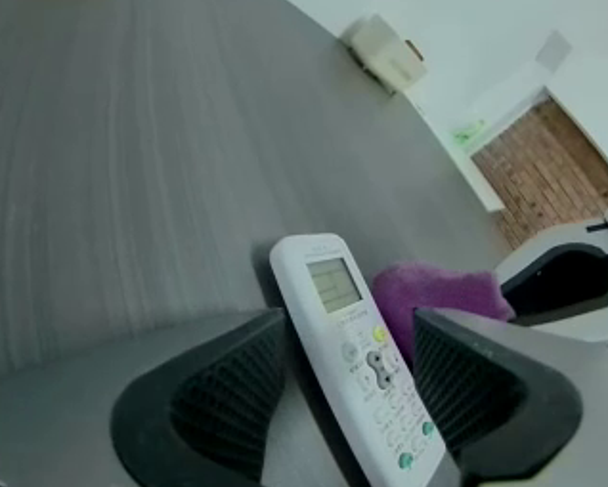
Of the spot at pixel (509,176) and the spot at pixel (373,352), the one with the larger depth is the spot at pixel (509,176).
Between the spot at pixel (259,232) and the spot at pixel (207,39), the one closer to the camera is the spot at pixel (259,232).
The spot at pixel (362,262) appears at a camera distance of 21 cm.
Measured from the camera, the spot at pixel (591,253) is 13 cm away.
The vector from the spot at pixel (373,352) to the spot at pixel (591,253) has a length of 15 cm.
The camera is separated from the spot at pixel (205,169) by 15 cm.
